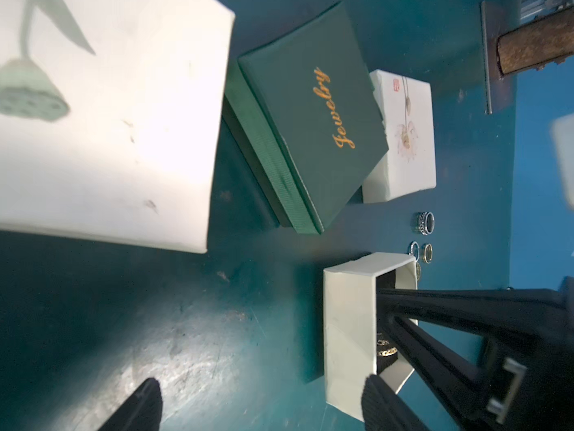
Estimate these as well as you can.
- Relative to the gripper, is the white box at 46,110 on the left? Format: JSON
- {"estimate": true}
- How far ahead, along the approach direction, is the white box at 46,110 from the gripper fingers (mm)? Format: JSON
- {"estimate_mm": 12}
